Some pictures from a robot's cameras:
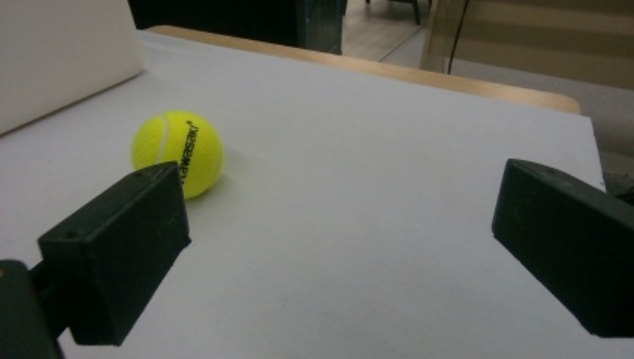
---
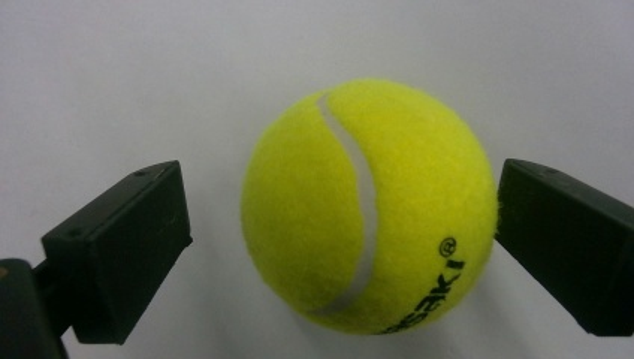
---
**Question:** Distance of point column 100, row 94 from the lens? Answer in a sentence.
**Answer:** Point column 100, row 94 appears at a camera distance of 13.2 centimetres.

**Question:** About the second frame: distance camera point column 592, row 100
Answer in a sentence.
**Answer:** The distance between the lens and point column 592, row 100 is 12.2 centimetres.

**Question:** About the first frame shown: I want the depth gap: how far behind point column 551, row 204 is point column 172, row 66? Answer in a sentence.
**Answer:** Relative to point column 551, row 204, point column 172, row 66 is further back by 39.7 centimetres.

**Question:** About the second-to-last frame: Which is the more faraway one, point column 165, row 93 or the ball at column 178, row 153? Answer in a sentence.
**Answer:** Given point column 165, row 93 and the ball at column 178, row 153, the farther one from the lens is point column 165, row 93.

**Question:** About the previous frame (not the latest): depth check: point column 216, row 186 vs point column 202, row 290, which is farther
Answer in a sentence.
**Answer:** When point column 216, row 186 and point column 202, row 290 are compared by camera distance, the farther is point column 216, row 186.

